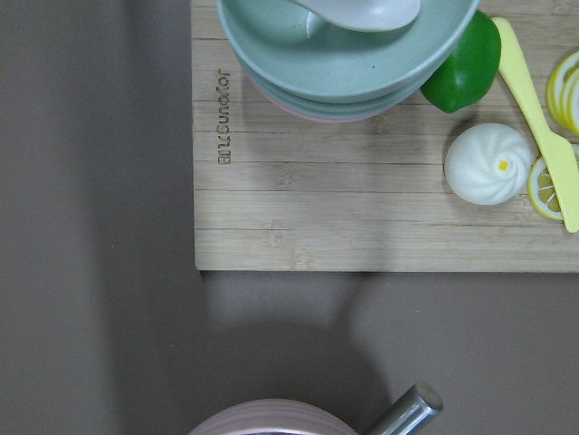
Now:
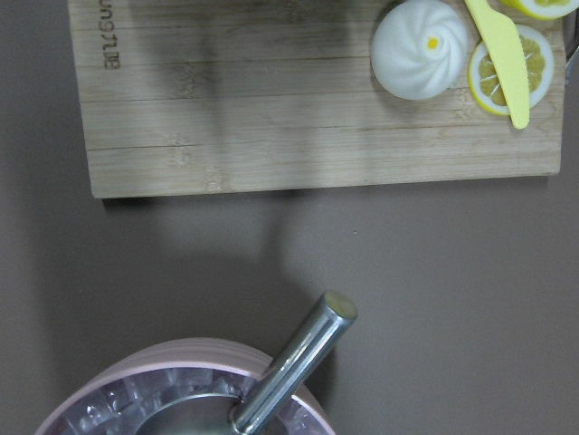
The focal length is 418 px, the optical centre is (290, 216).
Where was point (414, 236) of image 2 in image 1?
[471, 318]
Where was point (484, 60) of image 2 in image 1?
[542, 172]
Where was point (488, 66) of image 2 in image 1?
[545, 178]
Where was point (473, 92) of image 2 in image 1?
[532, 199]
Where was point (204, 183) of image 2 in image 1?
[292, 262]
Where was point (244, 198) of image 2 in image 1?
[322, 275]
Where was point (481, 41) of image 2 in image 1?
[541, 156]
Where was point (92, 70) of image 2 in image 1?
[207, 164]
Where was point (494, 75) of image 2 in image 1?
[551, 186]
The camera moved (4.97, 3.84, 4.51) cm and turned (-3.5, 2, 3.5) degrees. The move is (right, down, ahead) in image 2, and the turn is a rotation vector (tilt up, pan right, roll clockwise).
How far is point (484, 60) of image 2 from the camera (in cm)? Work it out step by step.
In image 1: (542, 172)
Lens distortion: small
Without the rotation = (542, 172) rotated by (3.5, -2, -3.5) degrees = (521, 132)
Parallax in y = 132 - 60 = 72 px
Pixels from centre = 132 - 216 = -84 px
Depth = (focal length * move down - pixels from centre * move ahead) / parallax = (418 * 3.84 - (-84) * 4.51) / 72 = (1605.12 - (-378.84)) / 72 = 1983.96 / 72 = 27.6 cm
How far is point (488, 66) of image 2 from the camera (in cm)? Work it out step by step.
In image 1: (545, 178)
Lens distortion: small
Without the rotation = (545, 178) rotated by (3.5, -2, -3.5) degrees = (524, 138)
Parallax in y = 138 - 66 = 72 px
Pixels from centre = 138 - 216 = -78 px
Depth = (focal length * move down - pixels from centre * move ahead) / parallax = (418 * 3.84 - (-78) * 4.51) / 72 = (1605.12 - (-351.78)) / 72 = 1956.9 / 72 = 27.2 cm
